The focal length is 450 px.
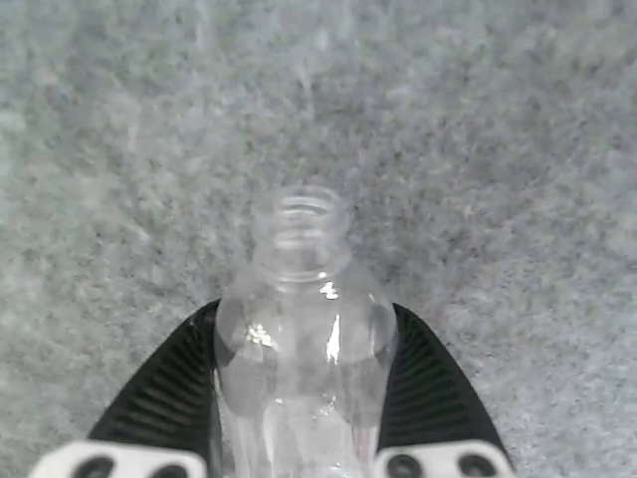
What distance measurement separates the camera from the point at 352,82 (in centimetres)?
10.8

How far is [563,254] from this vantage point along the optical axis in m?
0.13

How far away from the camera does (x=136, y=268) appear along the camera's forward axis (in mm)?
129

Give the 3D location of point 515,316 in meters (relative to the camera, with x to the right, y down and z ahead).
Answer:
(0.056, 0.023, 0.134)

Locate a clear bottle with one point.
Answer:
[298,299]

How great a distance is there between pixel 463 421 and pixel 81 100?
0.11 m

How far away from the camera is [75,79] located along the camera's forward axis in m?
0.11

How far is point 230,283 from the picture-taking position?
0.12 m

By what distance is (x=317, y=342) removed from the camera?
121mm

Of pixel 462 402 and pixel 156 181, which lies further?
pixel 156 181

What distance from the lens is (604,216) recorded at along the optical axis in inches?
4.77

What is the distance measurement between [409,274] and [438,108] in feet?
0.15

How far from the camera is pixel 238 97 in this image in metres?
0.11

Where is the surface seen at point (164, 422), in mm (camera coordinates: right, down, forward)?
(-31, 34, 85)

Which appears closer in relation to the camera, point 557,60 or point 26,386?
point 557,60

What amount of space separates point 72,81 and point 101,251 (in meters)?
0.04

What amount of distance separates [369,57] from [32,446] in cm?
16.9
